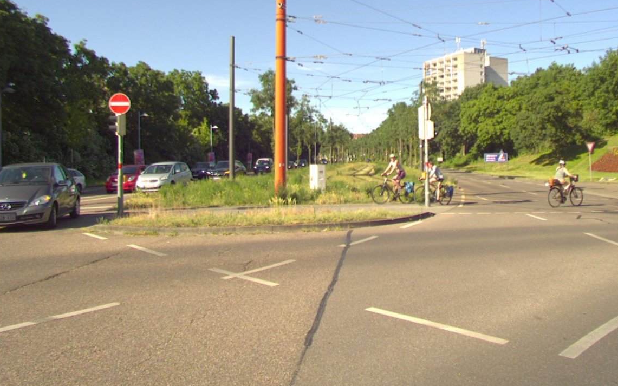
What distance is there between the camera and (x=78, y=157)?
157 feet

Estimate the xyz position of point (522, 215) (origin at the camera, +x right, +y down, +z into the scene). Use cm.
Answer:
(645, 67, 1599)

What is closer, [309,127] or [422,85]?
[422,85]

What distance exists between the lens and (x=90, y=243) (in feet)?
35.0

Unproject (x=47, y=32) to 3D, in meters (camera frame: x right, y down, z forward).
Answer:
(-17.09, -10.27, 35.78)

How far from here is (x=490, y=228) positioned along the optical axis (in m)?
12.3

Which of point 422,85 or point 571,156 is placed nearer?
point 422,85

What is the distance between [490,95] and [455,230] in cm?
6511

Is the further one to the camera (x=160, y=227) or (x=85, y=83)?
(x=85, y=83)

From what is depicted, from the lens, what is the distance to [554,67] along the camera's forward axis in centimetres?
7554

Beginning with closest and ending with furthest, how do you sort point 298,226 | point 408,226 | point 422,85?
point 298,226
point 408,226
point 422,85

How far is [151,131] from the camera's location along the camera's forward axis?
2208 inches

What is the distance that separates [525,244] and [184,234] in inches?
267

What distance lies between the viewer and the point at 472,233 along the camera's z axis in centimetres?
1123

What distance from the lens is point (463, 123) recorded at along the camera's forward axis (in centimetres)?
7636

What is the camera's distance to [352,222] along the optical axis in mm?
12398

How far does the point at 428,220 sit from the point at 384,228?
2.33m

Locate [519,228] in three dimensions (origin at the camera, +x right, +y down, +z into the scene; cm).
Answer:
(487, 79, 1230)

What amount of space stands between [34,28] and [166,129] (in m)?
21.3

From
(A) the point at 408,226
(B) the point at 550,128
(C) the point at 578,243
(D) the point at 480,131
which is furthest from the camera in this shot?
(D) the point at 480,131

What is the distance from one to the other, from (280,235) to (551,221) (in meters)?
7.57

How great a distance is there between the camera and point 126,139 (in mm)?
56247

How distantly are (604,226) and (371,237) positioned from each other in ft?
21.2
